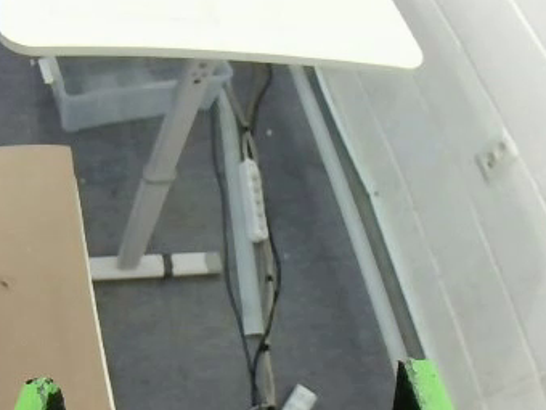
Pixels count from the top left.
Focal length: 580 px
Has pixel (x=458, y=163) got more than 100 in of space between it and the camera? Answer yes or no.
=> No.
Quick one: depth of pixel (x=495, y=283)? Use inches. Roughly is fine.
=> 53
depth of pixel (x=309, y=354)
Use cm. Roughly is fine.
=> 151
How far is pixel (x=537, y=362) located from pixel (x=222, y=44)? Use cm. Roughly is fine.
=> 101
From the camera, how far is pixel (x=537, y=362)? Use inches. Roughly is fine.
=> 48
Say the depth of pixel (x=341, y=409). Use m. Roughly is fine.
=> 1.46
